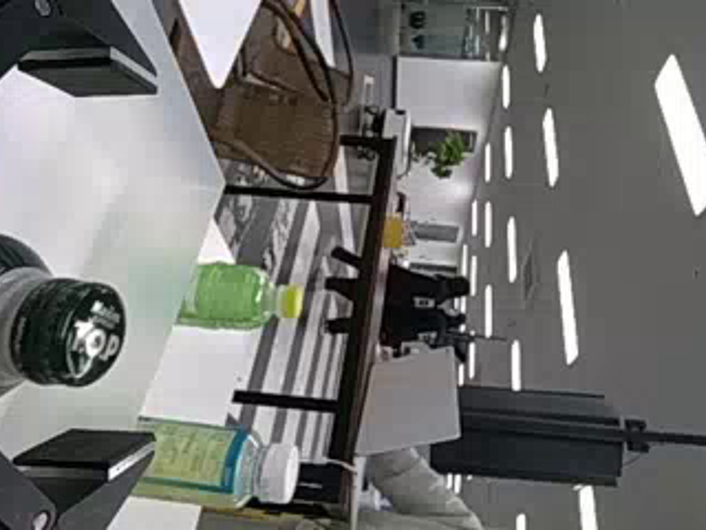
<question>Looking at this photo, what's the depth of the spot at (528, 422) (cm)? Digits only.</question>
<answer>164.6</answer>
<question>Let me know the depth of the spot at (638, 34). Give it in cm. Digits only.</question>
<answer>390.6</answer>
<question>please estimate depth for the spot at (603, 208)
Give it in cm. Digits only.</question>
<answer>435.4</answer>
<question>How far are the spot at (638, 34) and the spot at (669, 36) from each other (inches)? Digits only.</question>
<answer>25.7</answer>
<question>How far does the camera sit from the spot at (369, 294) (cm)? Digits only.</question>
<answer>136.7</answer>
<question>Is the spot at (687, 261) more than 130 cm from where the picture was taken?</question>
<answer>yes</answer>
